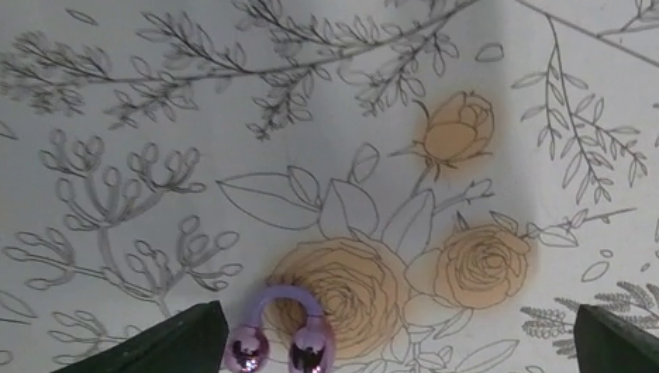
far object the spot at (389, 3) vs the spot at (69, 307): The spot at (69, 307).
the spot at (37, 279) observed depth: 16 centimetres.
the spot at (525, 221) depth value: 16 centimetres.
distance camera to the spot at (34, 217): 15 centimetres.
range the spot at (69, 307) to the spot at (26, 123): 5 centimetres.
